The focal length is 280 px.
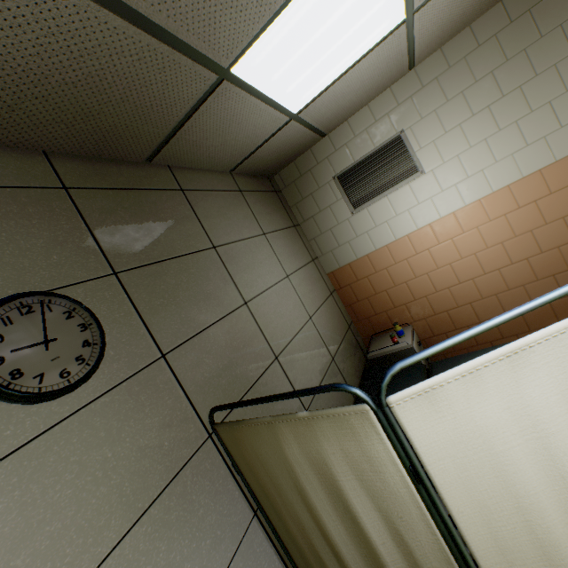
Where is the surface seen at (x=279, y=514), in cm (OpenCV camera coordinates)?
(-2, 111, 137)

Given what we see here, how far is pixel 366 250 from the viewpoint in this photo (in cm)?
348

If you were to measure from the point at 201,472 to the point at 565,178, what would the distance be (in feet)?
12.2

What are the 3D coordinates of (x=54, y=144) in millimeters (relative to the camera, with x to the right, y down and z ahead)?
(-1138, -694, 1409)

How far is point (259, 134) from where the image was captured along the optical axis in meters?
2.41

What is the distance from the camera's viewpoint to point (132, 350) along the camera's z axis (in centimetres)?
136

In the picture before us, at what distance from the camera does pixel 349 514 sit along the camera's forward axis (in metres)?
1.12

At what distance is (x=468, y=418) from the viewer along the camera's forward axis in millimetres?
865

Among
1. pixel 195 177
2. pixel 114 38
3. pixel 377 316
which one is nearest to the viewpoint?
pixel 114 38

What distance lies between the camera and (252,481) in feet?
4.63

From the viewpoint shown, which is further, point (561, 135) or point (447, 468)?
point (561, 135)

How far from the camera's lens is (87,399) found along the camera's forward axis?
1140mm

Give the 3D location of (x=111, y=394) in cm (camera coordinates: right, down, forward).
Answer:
(-74, 47, 121)

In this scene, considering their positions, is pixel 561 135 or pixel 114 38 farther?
pixel 561 135

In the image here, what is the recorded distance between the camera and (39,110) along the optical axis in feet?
3.96

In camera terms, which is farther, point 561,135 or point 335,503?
point 561,135

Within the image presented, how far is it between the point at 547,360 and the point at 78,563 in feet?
5.26

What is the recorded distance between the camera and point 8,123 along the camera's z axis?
46.9 inches

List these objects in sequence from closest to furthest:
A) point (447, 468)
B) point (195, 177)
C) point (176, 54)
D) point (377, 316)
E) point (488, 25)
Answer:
1. point (447, 468)
2. point (176, 54)
3. point (195, 177)
4. point (488, 25)
5. point (377, 316)

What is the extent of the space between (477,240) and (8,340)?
3660 millimetres

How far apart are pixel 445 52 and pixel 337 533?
378 centimetres

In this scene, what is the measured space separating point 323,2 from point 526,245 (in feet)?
9.24

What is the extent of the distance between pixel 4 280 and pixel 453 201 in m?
3.52
